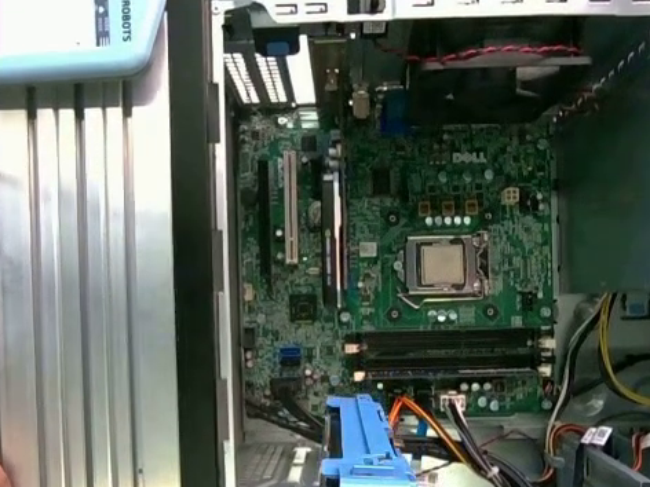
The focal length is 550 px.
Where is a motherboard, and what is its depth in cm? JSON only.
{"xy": [398, 249], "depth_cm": 42.6}
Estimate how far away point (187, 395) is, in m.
0.273
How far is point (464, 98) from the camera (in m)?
0.327
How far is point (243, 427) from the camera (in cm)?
43.4
